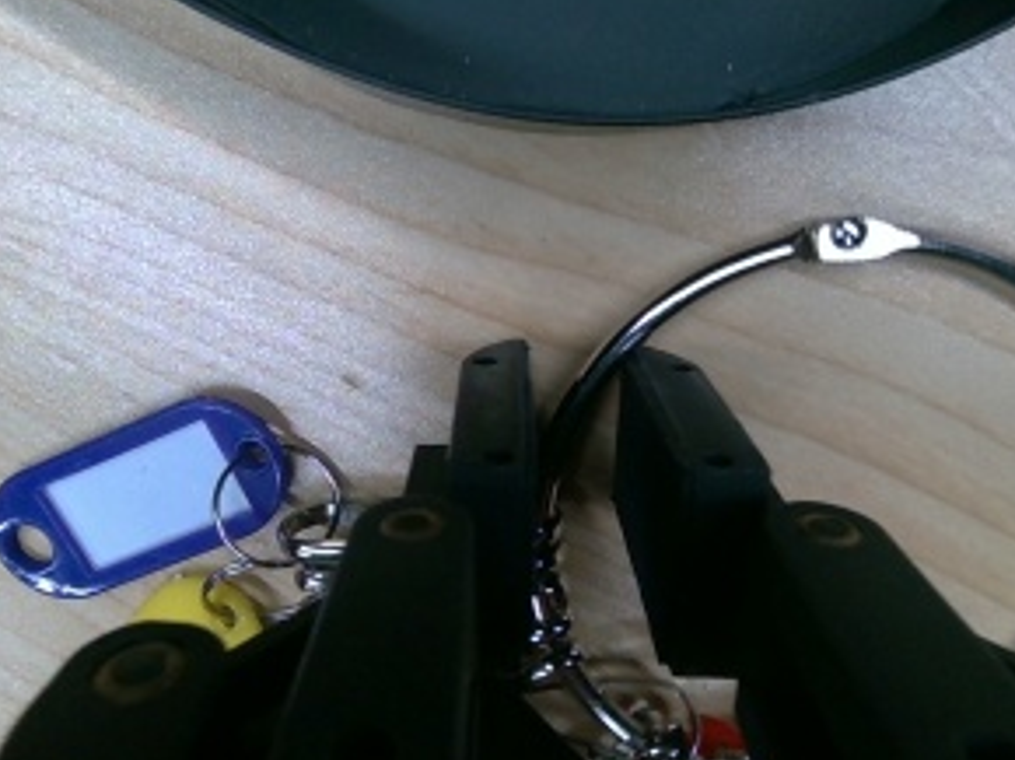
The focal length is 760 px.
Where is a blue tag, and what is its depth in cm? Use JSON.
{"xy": [99, 513], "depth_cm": 10.8}
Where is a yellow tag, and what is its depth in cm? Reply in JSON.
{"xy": [239, 614], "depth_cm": 11.2}
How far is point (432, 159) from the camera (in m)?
0.098
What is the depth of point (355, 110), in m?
0.096
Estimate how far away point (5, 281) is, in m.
0.102
